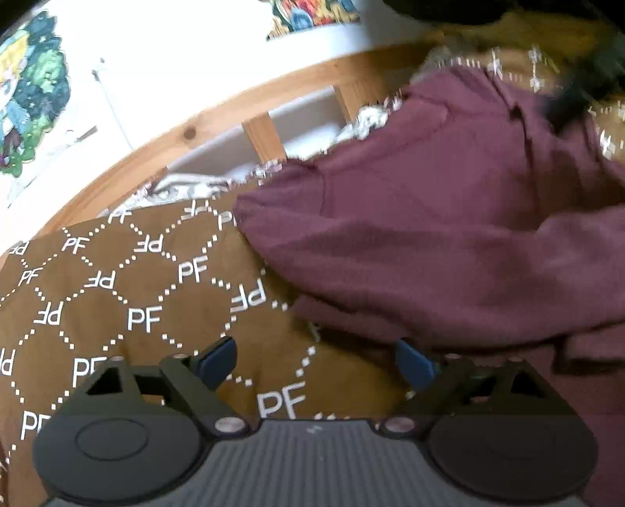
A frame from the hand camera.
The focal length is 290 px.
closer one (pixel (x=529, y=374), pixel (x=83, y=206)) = pixel (x=529, y=374)
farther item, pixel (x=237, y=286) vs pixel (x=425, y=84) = pixel (x=425, y=84)
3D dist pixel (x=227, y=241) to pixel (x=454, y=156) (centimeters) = 26
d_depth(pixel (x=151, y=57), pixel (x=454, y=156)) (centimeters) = 8
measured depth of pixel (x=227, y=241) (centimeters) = 29
